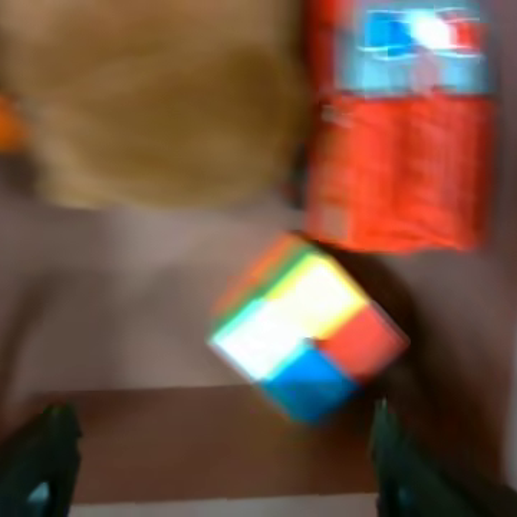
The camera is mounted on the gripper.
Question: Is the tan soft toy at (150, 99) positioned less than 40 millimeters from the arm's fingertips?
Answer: No.

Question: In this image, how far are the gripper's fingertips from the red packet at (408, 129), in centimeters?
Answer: It measures 10 centimeters.

